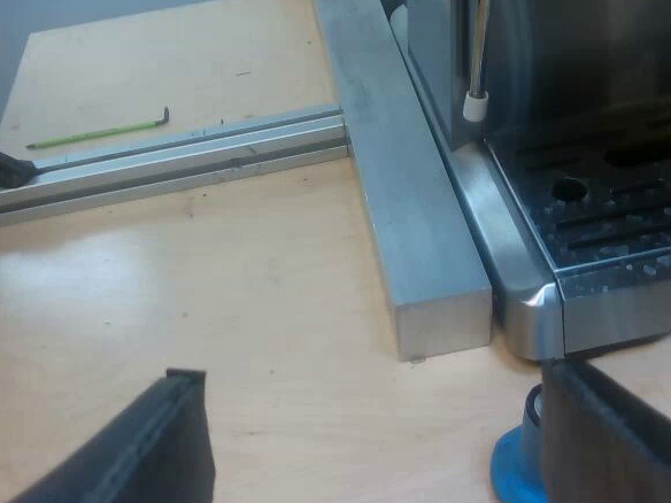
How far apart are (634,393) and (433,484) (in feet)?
0.373

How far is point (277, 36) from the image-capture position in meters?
0.623

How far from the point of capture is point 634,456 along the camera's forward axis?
82 millimetres

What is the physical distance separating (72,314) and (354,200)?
0.192 meters

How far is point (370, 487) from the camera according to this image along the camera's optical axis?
335mm

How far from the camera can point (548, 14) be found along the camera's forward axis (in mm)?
364

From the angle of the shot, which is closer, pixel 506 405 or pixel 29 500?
pixel 29 500

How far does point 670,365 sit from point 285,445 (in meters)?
0.203

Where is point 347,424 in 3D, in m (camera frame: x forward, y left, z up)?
(0.359, -0.006, -0.089)

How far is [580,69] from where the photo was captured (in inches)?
15.46

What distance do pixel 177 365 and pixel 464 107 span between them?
21.9 cm

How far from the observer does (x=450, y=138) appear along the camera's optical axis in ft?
1.363

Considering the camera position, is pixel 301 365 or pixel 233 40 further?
pixel 233 40

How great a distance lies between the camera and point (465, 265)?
35.7 centimetres

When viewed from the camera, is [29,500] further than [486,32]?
No

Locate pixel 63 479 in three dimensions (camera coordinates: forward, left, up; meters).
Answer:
(0.085, 0.033, -0.028)

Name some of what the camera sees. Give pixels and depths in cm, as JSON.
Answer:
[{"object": "drip tray", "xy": [617, 214], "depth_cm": 36.2}, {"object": "blue tamper", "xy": [517, 480], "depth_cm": 30.7}, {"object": "machine", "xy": [523, 311], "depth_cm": 34.3}, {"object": "metal bar", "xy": [399, 185], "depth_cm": 40.6}]

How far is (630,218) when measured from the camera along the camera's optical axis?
0.359 meters
